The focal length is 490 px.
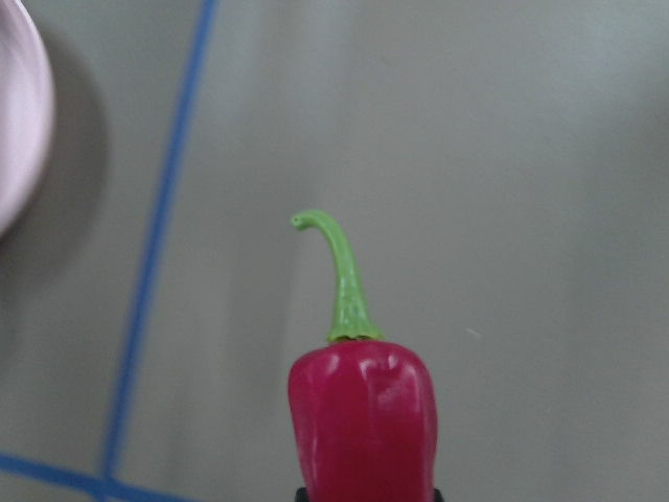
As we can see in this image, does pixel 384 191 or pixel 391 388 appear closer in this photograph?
pixel 391 388

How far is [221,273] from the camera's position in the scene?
29.6 centimetres

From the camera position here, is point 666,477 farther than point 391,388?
Yes

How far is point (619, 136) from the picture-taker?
303 millimetres

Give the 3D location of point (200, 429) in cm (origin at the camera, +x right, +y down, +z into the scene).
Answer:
(-7.9, 10.4, 28.6)

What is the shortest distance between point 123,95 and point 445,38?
209 mm

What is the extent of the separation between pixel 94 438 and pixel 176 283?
102 millimetres

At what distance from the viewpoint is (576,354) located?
28.8 centimetres

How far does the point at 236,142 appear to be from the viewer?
30.4cm

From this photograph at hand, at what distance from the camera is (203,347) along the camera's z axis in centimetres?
29.1

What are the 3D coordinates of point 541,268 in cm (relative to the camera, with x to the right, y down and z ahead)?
(12.6, 0.9, 29.4)

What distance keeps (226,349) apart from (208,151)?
123 mm

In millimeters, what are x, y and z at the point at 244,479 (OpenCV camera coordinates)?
(-53, 132, 283)

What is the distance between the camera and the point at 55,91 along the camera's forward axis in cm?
30.8

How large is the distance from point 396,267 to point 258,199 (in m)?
0.095

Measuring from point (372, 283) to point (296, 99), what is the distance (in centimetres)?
12.6

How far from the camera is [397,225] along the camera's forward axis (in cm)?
29.8

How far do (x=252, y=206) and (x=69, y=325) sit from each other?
0.132 metres

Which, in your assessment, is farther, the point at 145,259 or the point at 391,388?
the point at 145,259

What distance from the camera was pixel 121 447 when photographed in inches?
11.25

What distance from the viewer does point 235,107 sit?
307 millimetres
